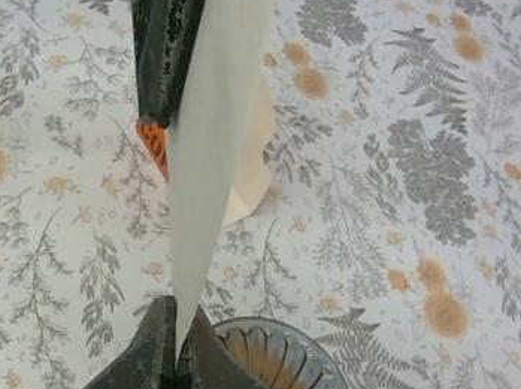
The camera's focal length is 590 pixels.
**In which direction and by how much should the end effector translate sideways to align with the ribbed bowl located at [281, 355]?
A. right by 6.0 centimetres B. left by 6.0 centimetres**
A.

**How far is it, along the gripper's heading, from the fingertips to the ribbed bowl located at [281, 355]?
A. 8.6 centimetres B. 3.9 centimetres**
A.

